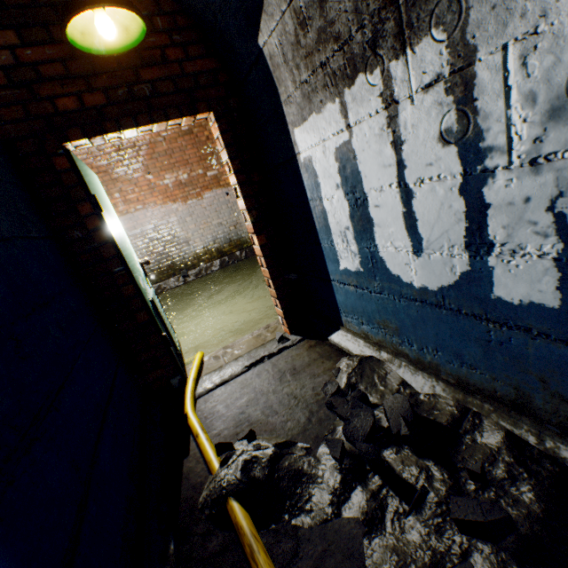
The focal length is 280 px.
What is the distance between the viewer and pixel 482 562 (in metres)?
0.91

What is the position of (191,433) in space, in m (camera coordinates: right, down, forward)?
(-0.68, 1.09, 2.07)

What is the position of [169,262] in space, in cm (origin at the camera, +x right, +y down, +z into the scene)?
(-275, -52, 685)

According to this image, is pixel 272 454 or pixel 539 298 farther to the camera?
pixel 272 454

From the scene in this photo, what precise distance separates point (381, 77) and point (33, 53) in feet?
7.10

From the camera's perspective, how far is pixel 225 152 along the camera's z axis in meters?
2.36

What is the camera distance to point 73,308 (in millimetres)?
1749

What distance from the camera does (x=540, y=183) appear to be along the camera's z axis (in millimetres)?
886

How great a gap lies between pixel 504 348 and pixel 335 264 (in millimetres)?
1167

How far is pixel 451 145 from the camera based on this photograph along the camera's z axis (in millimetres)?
1074

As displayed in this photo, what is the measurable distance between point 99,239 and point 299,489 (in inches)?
81.8

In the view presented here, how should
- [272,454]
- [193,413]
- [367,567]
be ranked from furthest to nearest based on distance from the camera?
[193,413] → [272,454] → [367,567]

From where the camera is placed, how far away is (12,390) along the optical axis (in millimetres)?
938

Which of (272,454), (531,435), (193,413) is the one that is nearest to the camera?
(531,435)

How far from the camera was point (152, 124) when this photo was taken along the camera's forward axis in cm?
210

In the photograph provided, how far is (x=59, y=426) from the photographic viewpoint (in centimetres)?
109

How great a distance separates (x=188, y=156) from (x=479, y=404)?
697cm

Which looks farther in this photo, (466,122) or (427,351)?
(427,351)

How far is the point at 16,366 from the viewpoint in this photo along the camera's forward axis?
39.6 inches

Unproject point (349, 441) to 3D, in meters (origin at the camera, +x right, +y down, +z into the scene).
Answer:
(0.36, 0.86, 1.55)

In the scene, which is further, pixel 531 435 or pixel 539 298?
pixel 531 435

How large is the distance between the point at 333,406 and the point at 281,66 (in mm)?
2187

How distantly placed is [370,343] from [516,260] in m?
1.25
